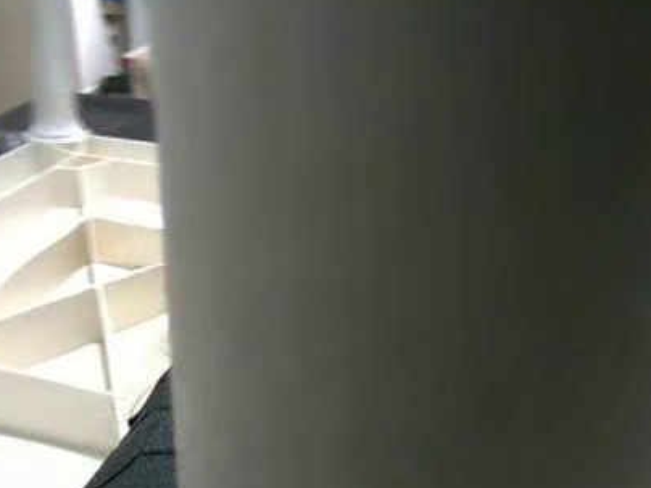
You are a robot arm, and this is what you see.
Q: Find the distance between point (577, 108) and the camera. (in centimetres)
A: 4.1 centimetres
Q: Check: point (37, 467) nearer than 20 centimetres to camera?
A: no
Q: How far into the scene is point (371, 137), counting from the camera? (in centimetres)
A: 4.3 centimetres
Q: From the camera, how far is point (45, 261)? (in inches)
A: 13.4 inches
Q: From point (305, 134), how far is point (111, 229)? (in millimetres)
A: 339 millimetres
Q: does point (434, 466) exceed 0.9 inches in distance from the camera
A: yes
